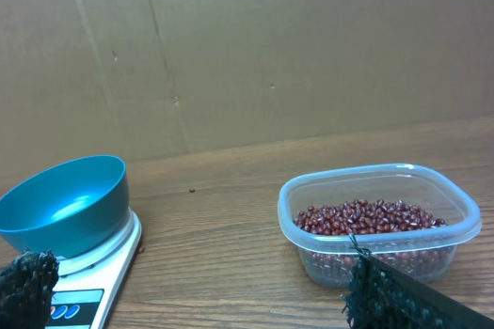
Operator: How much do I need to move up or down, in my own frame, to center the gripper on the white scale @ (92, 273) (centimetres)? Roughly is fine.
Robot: down 19
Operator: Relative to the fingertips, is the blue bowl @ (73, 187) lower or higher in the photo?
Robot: higher
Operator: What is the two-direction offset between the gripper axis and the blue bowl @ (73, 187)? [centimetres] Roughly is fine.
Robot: left 20, down 16
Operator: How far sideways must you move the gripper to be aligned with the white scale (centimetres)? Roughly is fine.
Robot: left 13
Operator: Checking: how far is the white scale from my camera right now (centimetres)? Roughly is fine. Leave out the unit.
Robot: 35
